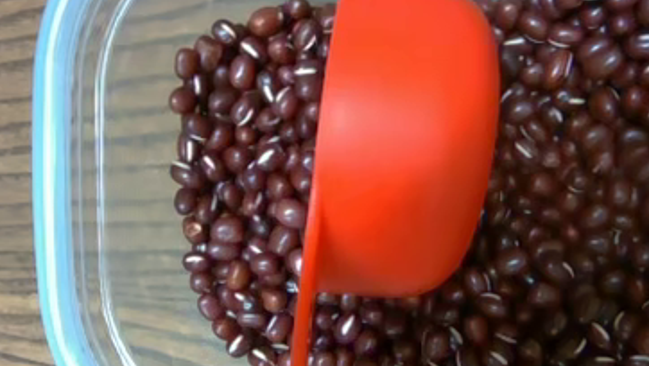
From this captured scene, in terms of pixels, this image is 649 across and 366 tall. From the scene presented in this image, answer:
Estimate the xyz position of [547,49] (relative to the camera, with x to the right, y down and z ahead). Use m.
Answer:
(0.050, -0.030, 0.134)

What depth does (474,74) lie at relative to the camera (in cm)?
9.9

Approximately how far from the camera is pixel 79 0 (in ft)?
0.35

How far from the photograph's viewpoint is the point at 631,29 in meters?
0.13

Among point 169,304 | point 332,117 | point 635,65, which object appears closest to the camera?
point 332,117

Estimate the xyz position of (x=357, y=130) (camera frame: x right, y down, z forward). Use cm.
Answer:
(0.5, -0.8, 9.3)

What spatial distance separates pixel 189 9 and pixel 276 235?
8.9 centimetres

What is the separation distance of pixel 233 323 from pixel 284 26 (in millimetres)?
71

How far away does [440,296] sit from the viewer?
136 millimetres

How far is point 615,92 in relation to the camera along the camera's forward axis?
5.10 inches

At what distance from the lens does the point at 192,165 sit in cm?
13.8

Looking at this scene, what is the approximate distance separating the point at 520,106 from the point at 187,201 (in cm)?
8.1

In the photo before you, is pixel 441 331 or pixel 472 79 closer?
pixel 472 79

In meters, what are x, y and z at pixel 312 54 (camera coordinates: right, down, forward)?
(-0.003, -0.028, 0.132)

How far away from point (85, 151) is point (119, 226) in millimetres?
28

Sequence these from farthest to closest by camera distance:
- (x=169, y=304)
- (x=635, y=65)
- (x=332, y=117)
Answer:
(x=169, y=304)
(x=635, y=65)
(x=332, y=117)

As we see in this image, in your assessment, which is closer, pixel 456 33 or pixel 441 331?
pixel 456 33

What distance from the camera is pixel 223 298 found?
5.35 inches

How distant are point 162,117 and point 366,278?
0.351ft

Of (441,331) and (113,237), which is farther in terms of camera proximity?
(113,237)

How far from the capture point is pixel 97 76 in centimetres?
19.0

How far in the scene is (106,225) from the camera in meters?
0.19

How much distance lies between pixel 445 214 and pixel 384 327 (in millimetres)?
48
